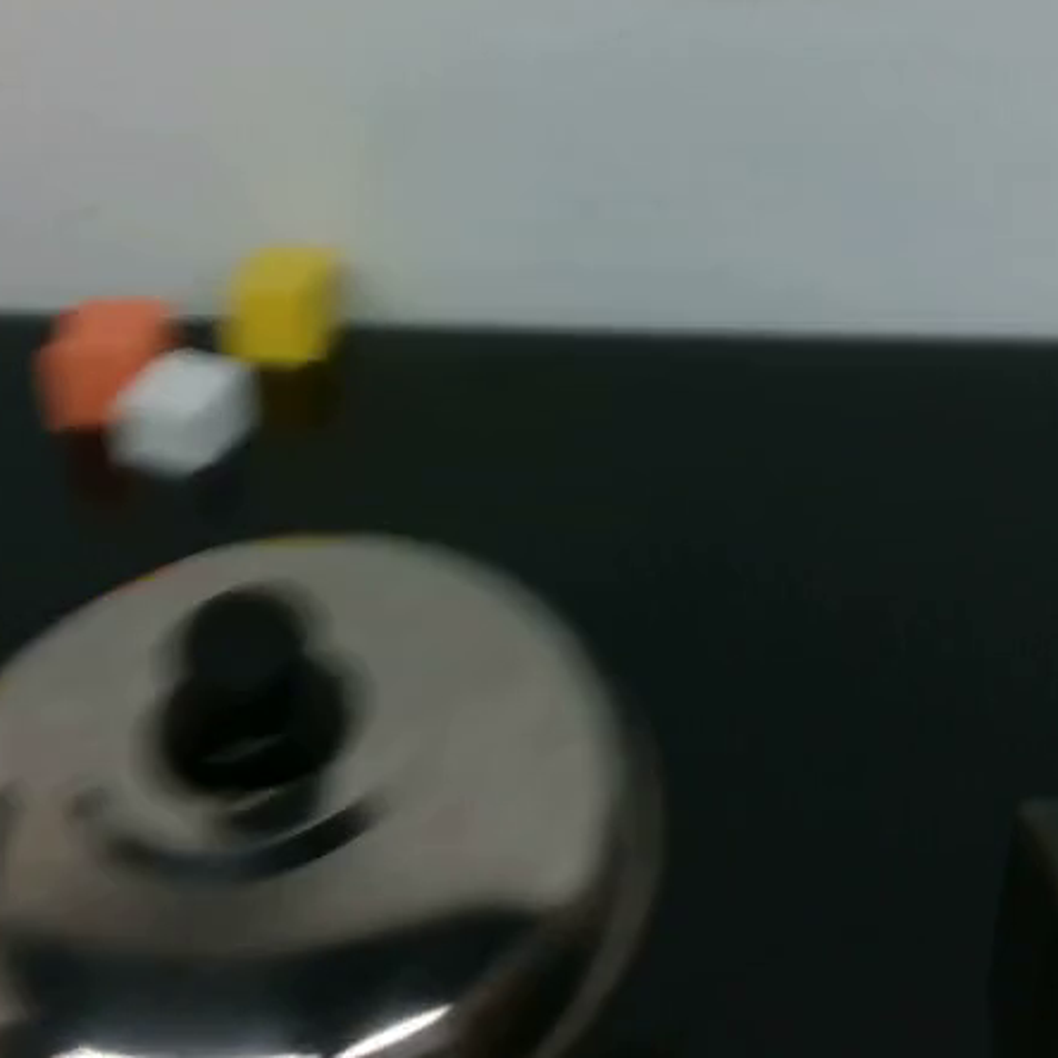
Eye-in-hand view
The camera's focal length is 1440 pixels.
Operator: If this photo were rotated 90 degrees counterclockwise, would the lid at (x=306, y=797) be below or above the orange cube at (x=103, y=341)?
Robot: above
Operator: When the orange cube at (x=103, y=341) and the lid at (x=306, y=797) are slid together sideways, which edge of the lid at (x=306, y=797) makes contact, left or right?
Robot: left
